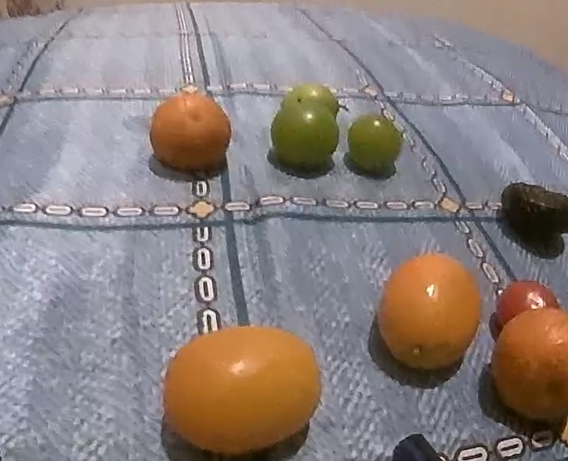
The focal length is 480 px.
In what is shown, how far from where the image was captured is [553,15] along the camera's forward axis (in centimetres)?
116.3

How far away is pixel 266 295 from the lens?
0.175m

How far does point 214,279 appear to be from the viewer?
178 mm

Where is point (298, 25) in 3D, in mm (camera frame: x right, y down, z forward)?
(21, -208, 460)

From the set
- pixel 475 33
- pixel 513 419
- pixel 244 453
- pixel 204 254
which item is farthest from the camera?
pixel 475 33

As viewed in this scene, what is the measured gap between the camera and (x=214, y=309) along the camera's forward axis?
0.167 m

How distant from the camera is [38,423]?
0.398 feet

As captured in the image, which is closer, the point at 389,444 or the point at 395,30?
the point at 389,444

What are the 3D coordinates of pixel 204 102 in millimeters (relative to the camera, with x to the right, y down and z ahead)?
(-36, -62, 224)

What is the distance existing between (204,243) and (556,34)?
1.464 meters

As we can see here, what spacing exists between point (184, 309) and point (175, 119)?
0.313 feet

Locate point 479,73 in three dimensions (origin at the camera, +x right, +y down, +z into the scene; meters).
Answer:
(0.180, -0.145, 0.398)

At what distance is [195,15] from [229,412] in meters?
0.451

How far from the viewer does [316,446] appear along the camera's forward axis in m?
0.131

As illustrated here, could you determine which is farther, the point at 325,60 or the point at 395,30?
the point at 395,30

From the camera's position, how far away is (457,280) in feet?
0.506

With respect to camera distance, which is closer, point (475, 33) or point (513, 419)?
point (513, 419)

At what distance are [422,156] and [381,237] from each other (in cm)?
8.9

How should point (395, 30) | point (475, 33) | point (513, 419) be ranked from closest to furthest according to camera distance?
point (513, 419)
point (395, 30)
point (475, 33)

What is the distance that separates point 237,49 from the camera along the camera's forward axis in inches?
14.74

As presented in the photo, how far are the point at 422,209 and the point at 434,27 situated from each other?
1.276 ft

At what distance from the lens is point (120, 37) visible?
0.383m

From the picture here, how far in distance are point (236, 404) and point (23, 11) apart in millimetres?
1163
